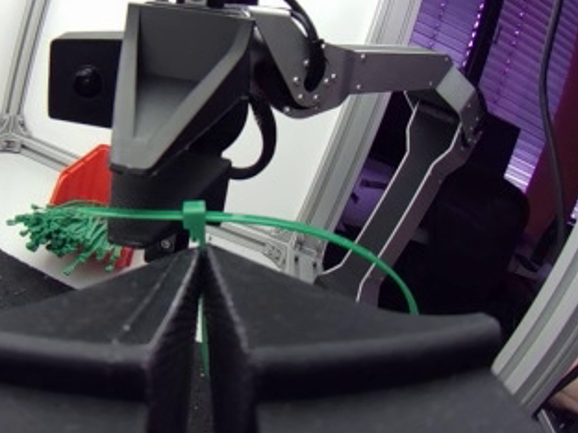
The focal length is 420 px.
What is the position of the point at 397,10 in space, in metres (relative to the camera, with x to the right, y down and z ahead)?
(0.224, -0.380, 0.719)

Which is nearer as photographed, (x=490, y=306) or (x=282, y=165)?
(x=282, y=165)

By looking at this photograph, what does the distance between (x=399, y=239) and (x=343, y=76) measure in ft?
0.789

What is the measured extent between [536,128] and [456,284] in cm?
174.6

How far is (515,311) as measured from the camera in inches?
62.05

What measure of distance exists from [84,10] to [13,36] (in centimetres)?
17.4

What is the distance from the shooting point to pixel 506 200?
4.633 ft

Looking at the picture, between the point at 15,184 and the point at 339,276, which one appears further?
the point at 15,184

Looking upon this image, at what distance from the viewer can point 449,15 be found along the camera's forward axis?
226.5 cm

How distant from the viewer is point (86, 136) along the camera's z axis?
838mm

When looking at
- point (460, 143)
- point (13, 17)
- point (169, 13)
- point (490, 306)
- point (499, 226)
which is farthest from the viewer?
point (490, 306)

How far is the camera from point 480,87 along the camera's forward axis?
2445mm

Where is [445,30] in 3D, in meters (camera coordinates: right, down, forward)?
(1.021, -1.083, 2.300)

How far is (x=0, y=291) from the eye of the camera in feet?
1.439

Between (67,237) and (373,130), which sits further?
(373,130)

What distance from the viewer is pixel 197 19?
0.463 feet

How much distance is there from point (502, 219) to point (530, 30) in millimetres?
1731

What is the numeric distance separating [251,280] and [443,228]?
1.458 meters

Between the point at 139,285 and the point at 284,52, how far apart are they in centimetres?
20.6

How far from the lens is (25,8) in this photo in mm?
691

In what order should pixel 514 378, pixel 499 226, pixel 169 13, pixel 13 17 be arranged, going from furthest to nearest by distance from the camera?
pixel 499 226 > pixel 13 17 > pixel 514 378 > pixel 169 13

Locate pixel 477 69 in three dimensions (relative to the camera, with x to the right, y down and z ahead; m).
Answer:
(1.189, -0.826, 2.284)

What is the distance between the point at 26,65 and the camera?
754 mm
